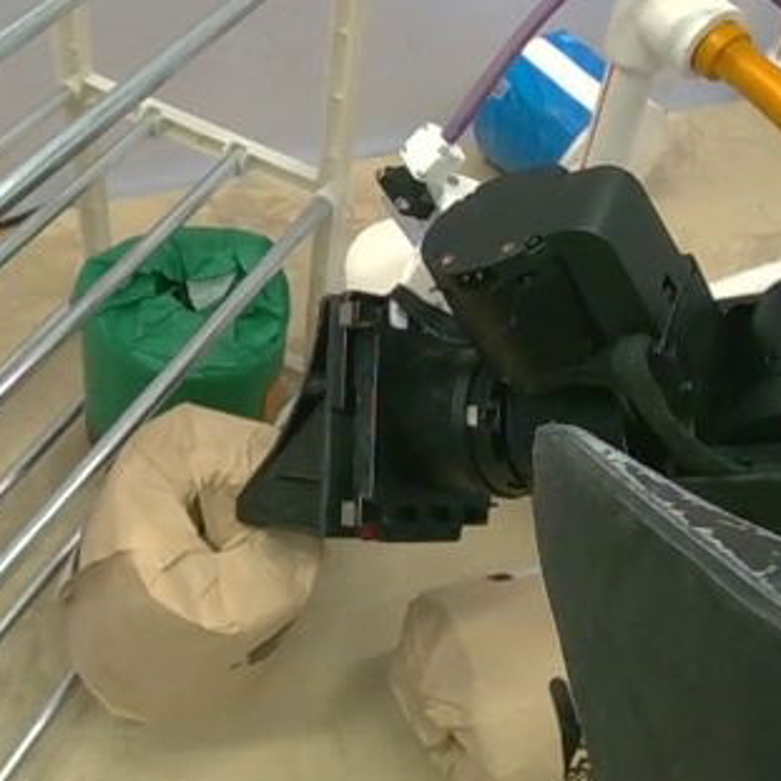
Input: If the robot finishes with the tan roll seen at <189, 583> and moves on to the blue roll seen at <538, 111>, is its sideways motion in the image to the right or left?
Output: right
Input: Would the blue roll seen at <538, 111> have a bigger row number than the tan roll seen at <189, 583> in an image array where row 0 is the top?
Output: no
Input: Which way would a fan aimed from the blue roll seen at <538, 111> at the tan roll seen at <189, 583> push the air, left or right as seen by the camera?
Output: left
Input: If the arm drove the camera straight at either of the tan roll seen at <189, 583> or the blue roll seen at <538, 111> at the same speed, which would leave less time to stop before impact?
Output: the tan roll
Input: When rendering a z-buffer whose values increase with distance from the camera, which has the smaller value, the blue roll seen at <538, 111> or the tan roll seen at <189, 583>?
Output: the tan roll
